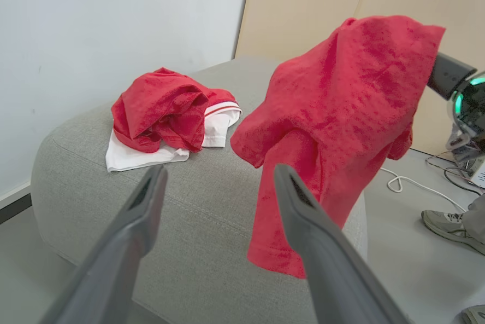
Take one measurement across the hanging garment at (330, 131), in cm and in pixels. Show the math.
True span ≈ 11.3 cm
Opposite edges: (269, 81), (378, 170)
Apparent span = √((378 − 269)² + (170 − 81)²) = 141 px
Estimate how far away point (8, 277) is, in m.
0.540
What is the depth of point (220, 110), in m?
0.468
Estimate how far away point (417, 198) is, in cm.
104.5
